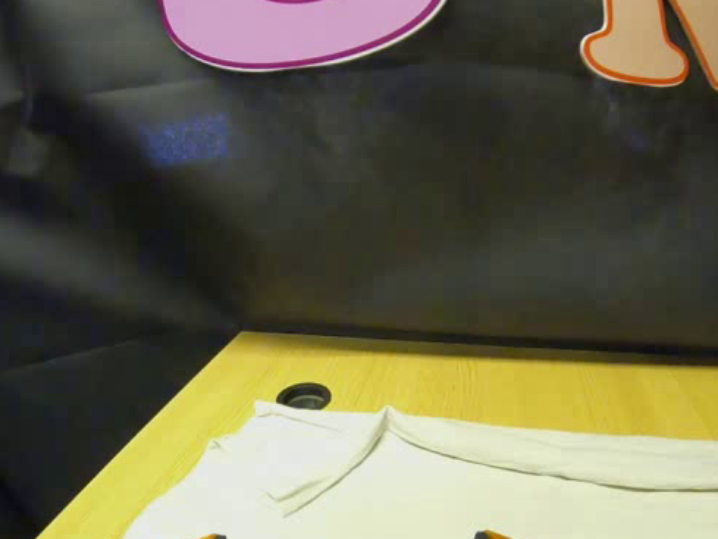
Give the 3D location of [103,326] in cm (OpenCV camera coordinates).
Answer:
(-35.0, 7.7, 57.2)

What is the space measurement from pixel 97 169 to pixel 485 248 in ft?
1.520

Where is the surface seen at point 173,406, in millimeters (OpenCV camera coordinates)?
(-205, 165, 468)

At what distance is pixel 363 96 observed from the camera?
1.375 feet

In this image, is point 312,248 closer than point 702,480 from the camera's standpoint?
No

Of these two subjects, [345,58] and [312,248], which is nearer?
[345,58]

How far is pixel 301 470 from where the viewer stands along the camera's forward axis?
1.134 feet

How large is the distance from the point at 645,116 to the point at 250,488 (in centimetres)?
51.2

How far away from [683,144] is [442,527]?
441 mm

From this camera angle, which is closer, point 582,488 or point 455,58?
point 582,488

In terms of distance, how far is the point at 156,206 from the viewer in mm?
521

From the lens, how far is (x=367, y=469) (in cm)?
34.7

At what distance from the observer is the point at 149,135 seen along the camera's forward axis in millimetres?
478

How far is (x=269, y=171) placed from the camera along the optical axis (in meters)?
0.476

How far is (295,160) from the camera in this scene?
0.466 metres

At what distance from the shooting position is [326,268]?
0.520 meters

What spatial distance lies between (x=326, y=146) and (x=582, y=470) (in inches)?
15.93
